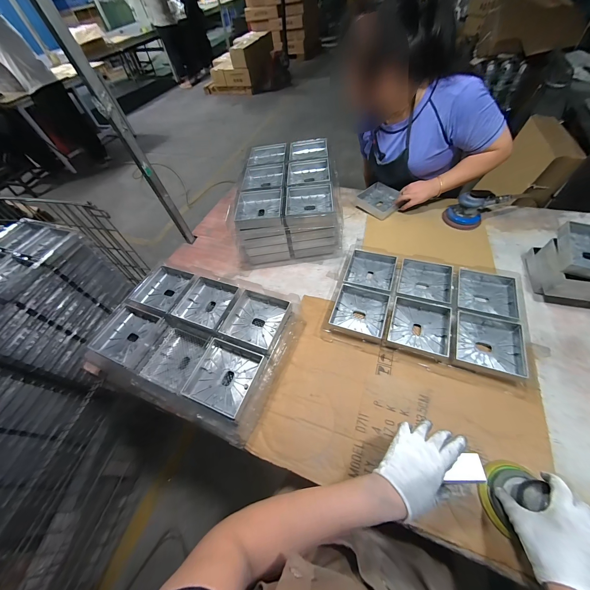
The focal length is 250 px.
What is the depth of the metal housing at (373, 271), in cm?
76.1
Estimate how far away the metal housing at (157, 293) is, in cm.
70.5
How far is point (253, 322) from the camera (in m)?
0.589
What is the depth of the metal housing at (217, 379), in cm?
53.8
